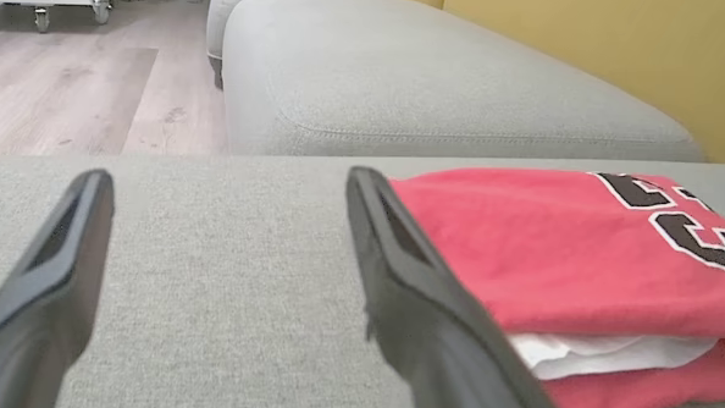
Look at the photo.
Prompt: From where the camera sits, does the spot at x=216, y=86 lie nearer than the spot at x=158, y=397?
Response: no

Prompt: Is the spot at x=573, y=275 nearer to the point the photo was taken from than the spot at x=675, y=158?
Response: yes

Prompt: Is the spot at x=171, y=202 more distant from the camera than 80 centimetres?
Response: no

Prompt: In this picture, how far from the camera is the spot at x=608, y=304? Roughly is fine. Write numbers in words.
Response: twenty-eight centimetres

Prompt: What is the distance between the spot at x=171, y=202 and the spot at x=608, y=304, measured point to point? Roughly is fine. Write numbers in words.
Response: twenty-five centimetres

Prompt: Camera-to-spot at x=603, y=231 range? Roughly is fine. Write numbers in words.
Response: thirty-four centimetres

